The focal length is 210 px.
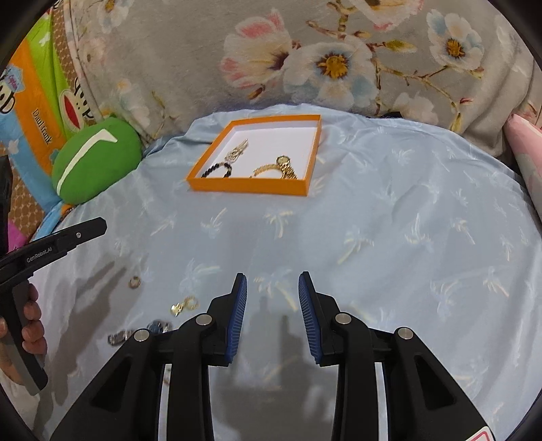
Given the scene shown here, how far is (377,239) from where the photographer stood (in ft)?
0.69

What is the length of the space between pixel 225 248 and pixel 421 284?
0.22 metres

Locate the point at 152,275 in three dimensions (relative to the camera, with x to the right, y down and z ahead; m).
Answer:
(-0.147, 0.058, 0.223)

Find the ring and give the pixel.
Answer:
(134,281)

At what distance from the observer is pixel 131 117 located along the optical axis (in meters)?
0.50

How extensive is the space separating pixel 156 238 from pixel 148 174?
0.25m

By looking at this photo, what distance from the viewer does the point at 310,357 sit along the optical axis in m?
0.14

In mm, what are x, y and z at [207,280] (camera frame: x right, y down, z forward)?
(-69, 55, 209)

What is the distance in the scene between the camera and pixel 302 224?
0.25 meters

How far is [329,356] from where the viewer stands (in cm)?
6.3

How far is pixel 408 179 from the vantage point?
26.2 centimetres

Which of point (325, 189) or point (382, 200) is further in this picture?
point (325, 189)

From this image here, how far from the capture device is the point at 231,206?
0.30 metres

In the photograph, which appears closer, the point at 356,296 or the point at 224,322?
the point at 224,322

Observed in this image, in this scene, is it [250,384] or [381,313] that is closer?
[250,384]

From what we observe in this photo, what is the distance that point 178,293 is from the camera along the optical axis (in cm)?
20.0

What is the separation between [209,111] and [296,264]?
497 millimetres

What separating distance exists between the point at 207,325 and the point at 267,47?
0.50 meters
